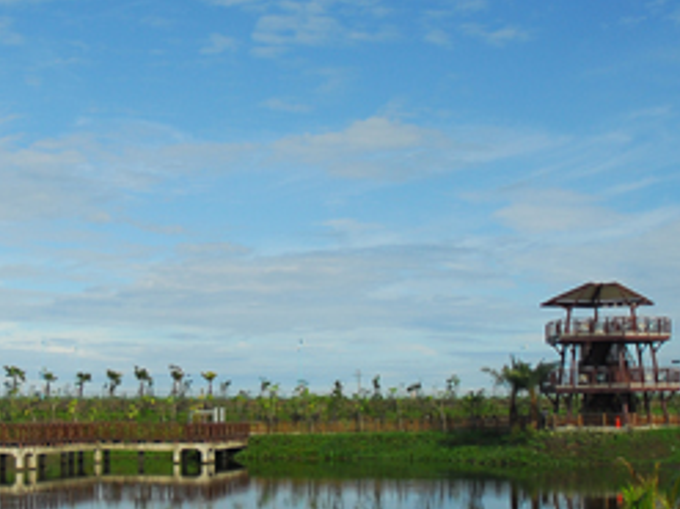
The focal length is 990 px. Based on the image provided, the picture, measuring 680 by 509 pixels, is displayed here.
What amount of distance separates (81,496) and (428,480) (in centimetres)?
1925

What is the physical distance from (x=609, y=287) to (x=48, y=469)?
131 ft

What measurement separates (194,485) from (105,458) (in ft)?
53.2

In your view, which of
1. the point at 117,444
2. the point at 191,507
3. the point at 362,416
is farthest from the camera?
the point at 362,416

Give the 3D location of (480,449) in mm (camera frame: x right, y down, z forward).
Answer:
(8768, 12653, 65303)

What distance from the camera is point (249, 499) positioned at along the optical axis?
151 ft

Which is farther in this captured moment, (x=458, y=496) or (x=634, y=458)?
(x=634, y=458)

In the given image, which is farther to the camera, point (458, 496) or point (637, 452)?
point (637, 452)

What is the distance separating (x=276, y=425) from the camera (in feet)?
246

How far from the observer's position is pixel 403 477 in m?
56.5

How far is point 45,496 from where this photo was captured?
45.4m

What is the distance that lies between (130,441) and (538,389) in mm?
30368

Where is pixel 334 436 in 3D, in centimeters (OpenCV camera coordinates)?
(-54, 1274, 6935)

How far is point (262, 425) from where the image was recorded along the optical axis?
244ft

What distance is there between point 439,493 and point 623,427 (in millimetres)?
24695

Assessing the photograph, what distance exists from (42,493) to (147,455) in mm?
26603

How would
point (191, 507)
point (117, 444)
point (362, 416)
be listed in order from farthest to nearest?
point (362, 416)
point (117, 444)
point (191, 507)

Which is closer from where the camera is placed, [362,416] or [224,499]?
[224,499]

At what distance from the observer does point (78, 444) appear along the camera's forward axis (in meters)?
57.9

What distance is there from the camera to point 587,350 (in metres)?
72.2

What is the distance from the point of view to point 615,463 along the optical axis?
60811 mm

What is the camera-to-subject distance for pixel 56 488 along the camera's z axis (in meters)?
49.3

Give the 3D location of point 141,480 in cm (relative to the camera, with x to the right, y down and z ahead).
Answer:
(-1145, 1310, 5594)
